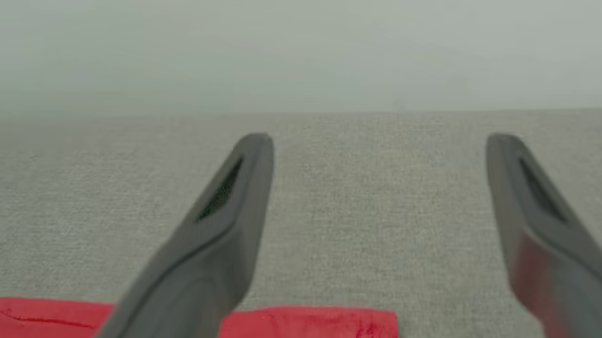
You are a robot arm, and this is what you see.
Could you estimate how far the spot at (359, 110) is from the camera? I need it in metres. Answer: Estimated at 0.632 metres.
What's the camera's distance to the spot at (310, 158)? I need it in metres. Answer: 0.387 metres from the camera.
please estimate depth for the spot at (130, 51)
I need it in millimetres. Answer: Roughly 633 millimetres.
